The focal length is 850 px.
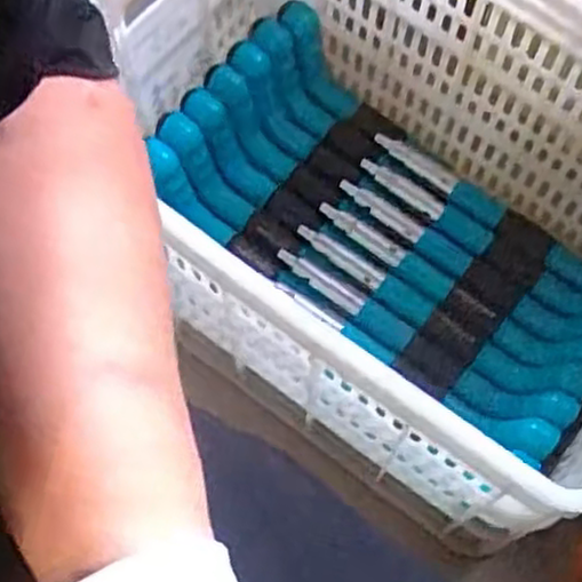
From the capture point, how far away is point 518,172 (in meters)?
0.87

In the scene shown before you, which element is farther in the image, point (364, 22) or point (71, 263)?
point (364, 22)

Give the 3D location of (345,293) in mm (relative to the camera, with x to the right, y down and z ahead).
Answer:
(56, 4, 859)

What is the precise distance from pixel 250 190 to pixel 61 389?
0.64 meters

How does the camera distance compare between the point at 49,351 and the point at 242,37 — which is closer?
the point at 49,351

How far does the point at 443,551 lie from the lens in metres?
0.74

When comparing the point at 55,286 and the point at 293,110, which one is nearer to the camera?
the point at 55,286

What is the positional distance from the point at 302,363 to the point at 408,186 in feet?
0.98

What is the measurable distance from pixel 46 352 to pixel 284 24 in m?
0.68

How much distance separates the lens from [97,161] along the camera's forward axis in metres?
0.29

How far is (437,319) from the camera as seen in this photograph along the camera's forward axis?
844 millimetres

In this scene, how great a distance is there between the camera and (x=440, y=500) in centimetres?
72.2

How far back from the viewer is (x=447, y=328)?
0.83 m

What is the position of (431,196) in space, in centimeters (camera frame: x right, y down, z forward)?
(14.8, -9.6, 89.6)

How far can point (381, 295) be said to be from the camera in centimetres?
85.8

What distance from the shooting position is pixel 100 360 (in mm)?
265

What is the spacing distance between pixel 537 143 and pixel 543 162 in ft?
0.08

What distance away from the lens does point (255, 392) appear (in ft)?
2.63

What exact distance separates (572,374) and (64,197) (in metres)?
0.61

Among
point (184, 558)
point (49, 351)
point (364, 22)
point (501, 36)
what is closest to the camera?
point (184, 558)

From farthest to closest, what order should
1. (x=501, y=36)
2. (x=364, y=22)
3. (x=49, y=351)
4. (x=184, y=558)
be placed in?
(x=364, y=22)
(x=501, y=36)
(x=49, y=351)
(x=184, y=558)

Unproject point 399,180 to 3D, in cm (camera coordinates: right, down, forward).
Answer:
(11.5, -11.3, 90.5)

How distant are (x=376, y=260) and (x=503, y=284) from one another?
0.13 meters
